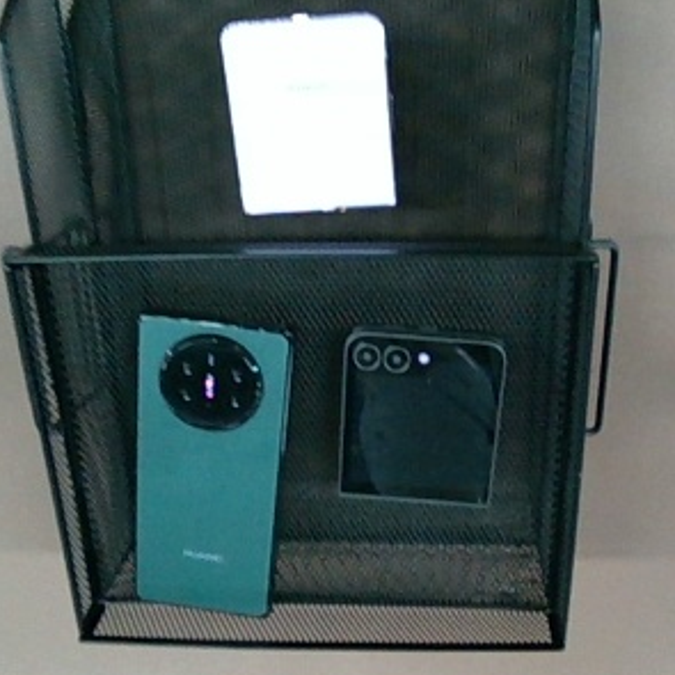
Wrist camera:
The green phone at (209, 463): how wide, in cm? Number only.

7.0

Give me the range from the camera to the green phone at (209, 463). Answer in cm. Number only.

42.3

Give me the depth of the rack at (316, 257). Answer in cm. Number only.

36.7

